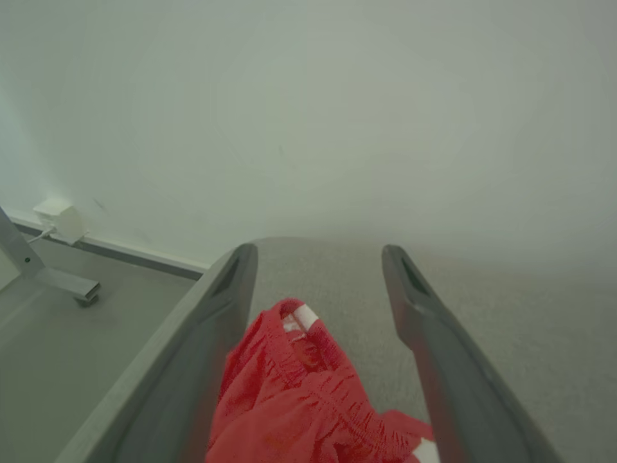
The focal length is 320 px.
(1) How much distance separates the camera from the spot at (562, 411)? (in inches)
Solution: 7.4 in
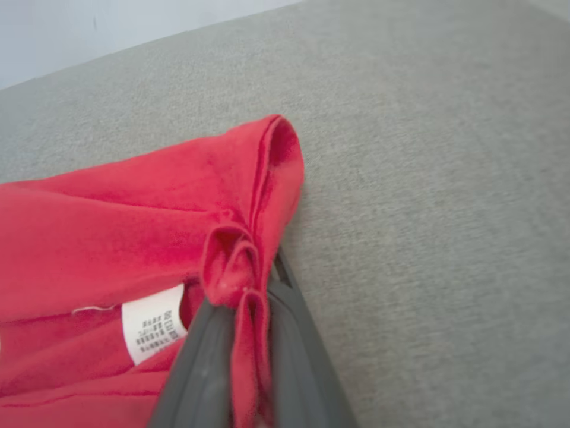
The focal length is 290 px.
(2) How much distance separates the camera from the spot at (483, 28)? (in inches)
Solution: 8.7 in
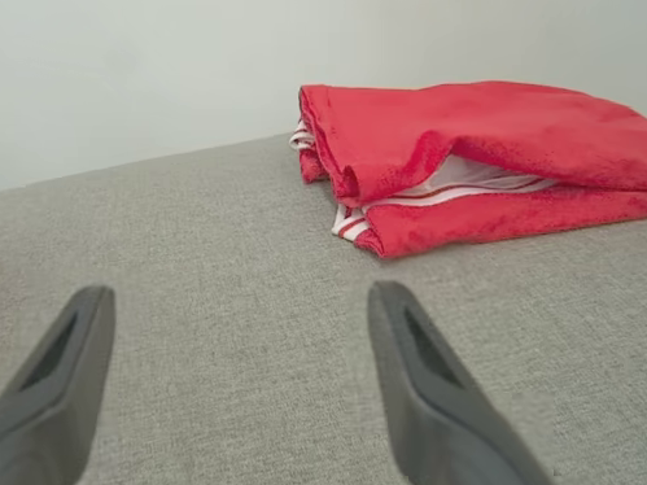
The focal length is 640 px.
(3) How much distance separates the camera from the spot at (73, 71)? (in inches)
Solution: 23.4 in
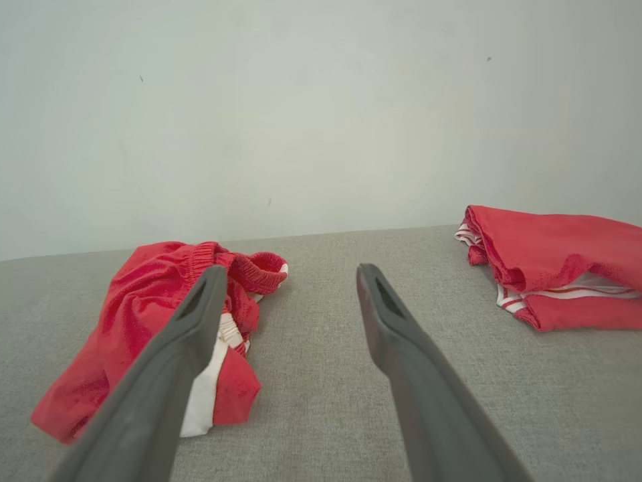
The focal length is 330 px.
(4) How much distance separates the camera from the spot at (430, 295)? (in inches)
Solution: 12.0 in
